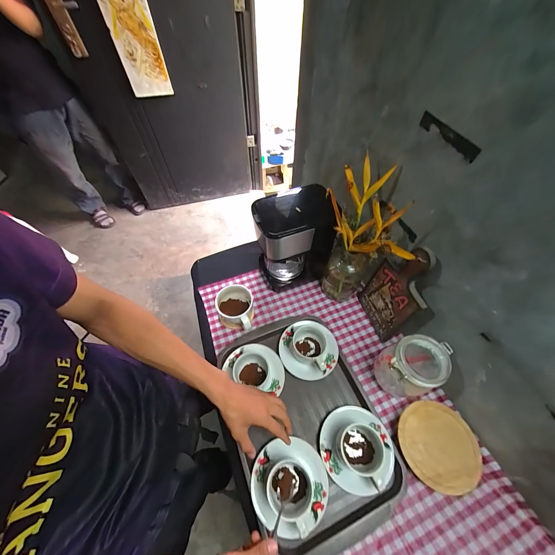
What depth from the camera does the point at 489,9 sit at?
313 mm

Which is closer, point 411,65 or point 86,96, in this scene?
point 411,65

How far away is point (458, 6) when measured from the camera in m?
0.342

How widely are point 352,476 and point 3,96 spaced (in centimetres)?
178.8

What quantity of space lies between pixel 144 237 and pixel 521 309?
1785 millimetres

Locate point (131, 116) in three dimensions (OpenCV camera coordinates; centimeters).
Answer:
(-69.8, -76.4, 113.0)

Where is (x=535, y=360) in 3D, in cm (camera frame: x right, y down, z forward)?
(38.0, 12.2, 35.7)

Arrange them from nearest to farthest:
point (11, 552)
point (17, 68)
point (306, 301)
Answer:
point (11, 552) < point (306, 301) < point (17, 68)

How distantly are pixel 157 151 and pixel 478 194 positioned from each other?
1.451 m

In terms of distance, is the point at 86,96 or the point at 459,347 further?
the point at 86,96

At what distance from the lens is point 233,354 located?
1.950 ft

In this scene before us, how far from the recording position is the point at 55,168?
1215 mm

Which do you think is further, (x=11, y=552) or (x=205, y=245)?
(x=205, y=245)

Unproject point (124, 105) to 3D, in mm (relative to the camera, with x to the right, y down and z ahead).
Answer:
(-704, -788, 1089)

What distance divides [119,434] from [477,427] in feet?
2.136

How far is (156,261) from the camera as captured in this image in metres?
1.540

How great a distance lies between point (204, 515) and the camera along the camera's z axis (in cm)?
93.1

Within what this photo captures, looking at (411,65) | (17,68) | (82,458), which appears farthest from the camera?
(17,68)

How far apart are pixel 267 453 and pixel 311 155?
2.747ft

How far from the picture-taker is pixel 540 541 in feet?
1.340

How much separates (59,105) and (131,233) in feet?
2.344

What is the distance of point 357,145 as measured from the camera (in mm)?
579

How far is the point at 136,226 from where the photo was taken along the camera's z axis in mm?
1632
